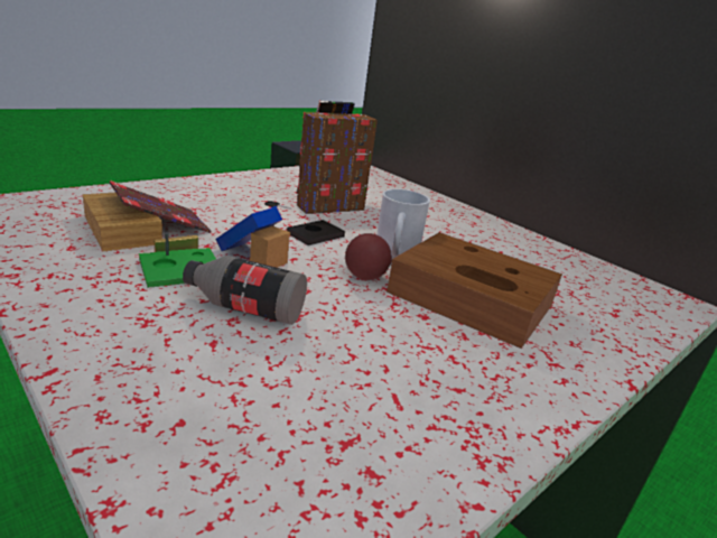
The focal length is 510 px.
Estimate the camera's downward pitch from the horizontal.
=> 26 degrees
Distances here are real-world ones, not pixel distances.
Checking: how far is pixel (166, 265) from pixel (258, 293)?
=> 189 mm
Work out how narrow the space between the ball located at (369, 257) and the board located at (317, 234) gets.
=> 94 mm
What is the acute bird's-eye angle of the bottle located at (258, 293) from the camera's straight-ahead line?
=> 79 degrees
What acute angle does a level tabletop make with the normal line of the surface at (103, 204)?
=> 90 degrees
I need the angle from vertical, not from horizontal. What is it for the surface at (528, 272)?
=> 90 degrees
